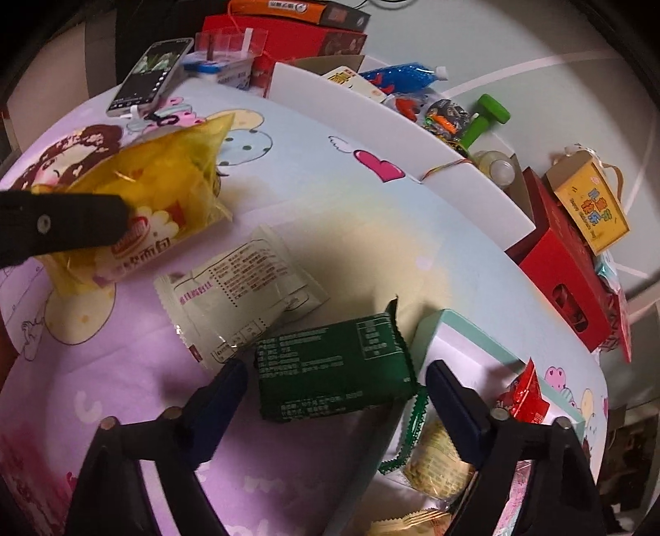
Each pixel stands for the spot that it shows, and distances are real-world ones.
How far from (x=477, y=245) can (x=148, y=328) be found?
0.972 ft

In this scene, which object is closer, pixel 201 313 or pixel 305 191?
pixel 201 313

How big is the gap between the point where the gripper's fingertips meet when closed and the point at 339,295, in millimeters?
47

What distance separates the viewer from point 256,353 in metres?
0.118

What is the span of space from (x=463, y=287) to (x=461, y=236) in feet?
0.206

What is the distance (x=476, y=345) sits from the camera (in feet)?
0.527

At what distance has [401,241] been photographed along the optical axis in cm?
19.8

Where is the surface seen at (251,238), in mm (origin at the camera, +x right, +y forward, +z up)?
(-54, 157, 34)

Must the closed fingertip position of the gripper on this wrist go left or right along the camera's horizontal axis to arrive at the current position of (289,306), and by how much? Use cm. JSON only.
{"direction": "left", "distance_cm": 2.5}

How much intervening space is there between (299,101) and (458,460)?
1.317 feet

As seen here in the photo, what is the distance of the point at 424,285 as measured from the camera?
0.616 ft

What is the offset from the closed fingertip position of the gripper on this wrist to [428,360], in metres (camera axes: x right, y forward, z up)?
(0.063, 0.032, -0.011)

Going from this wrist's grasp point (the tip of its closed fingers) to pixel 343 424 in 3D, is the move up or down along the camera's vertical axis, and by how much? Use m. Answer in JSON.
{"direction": "down", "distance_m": 0.039}

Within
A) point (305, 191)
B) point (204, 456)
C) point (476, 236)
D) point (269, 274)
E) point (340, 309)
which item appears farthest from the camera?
point (476, 236)

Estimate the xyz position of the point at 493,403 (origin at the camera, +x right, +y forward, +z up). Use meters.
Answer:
(0.131, 0.164, -0.093)

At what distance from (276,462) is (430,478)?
8.7 centimetres

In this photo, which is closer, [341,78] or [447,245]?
[447,245]

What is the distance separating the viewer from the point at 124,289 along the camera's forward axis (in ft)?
0.380

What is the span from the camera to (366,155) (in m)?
0.236

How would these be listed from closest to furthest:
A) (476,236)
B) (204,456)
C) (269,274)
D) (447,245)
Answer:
(204,456) < (269,274) < (447,245) < (476,236)

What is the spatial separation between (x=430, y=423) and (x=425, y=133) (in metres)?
0.285

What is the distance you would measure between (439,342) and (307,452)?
0.380 feet

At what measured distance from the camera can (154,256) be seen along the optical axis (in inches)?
3.62

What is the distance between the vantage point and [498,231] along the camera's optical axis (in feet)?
0.907

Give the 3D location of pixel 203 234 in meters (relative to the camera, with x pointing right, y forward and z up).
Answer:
(-0.085, 0.147, 0.037)

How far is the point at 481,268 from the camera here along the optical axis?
0.224m
